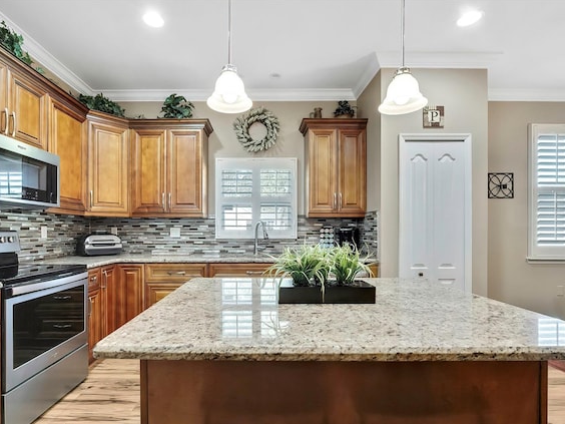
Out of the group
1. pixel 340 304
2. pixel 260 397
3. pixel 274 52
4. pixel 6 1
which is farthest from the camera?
pixel 274 52

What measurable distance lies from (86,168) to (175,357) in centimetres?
295

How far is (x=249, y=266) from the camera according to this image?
3326 mm

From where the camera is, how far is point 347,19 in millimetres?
2607

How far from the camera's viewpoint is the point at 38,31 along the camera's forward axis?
8.76 feet

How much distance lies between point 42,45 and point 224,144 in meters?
1.93

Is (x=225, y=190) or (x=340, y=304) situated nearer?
(x=340, y=304)

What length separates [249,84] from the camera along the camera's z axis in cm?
381

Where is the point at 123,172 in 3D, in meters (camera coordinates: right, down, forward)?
(-1.67, -0.41, 3.52)

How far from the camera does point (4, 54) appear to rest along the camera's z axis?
212cm

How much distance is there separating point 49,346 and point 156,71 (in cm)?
264

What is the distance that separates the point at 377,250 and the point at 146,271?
7.31 ft

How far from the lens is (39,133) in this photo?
257cm

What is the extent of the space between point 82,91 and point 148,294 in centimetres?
238

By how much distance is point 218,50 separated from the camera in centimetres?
303

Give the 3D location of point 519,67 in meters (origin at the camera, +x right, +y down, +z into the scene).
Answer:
(2.36, -1.44, 3.50)

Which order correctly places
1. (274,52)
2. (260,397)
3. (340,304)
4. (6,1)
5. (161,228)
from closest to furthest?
(260,397), (340,304), (6,1), (274,52), (161,228)

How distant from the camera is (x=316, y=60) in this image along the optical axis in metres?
3.24

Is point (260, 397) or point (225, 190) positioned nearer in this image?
point (260, 397)

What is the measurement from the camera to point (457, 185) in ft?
10.6

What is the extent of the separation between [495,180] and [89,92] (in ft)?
15.7

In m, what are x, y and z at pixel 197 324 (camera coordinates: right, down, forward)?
(-0.28, 0.36, 1.09)
